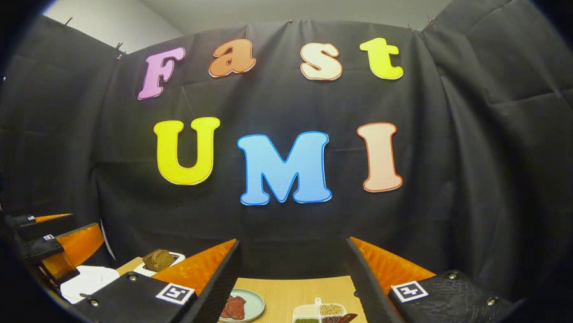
How far is point (272, 209) from where the picture was taken?
(a) 0.51 m
(b) 0.80 m
b
Not the pixel distance, the real one: how far is point (285, 260) from point (438, 145)?
(a) 1.78 m
(b) 0.88 m
b
What's the distance from my viewpoint to point (329, 172)?
(a) 6.61 m
(b) 0.80 m
(c) 1.62 m
(d) 3.28 m
b
distance camera point (438, 145)
(a) 1.16 m
(b) 0.73 m
b
Point (264, 306) and point (311, 32): which is further from the camera?
(a) point (264, 306)
(b) point (311, 32)
b
Check: point (298, 243) nearer than 2 m to camera?
(a) No
(b) Yes
b
In three-dimensional space, how far apart are point (264, 306) and point (272, 209)?
(a) 0.21 m
(b) 0.43 m
b
depth of point (285, 260)
(a) 1.62 m
(b) 0.78 m
(c) 0.38 m
b
